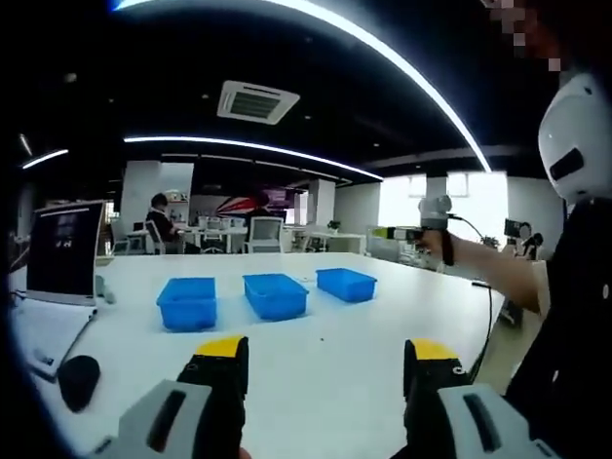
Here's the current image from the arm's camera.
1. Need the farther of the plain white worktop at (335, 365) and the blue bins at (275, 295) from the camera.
the blue bins
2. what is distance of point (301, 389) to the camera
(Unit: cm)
19.4 centimetres
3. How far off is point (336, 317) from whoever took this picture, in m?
0.416 metres
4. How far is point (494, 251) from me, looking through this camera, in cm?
26.6 centimetres
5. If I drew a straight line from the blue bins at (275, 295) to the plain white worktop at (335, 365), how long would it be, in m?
0.193 metres
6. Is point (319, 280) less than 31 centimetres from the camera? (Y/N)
N
